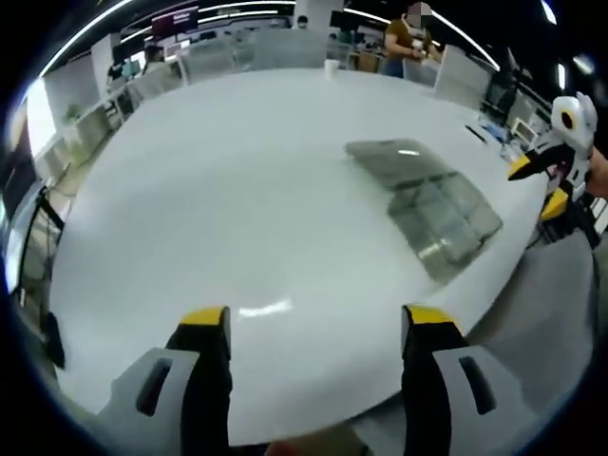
Between the spot at x=324, y=52 and the spot at x=283, y=112, what's closest to the camera?
The spot at x=283, y=112.

Please compare the spot at x=355, y=173 and the spot at x=317, y=89 and say which is nearer to the camera.
The spot at x=355, y=173.

is the spot at x=159, y=325 more distant from the lens than the spot at x=177, y=244
Write 1 for yes and 0 for no.
0

Can you tell how far the spot at x=361, y=286 is from the camera?
About 0.193 metres.

Based on this photo, what's the distance between the spot at x=361, y=286 and the spot at x=283, y=112?
About 0.415 metres.

The spot at x=177, y=244 and the spot at x=159, y=325: distance?
About 0.099 metres.

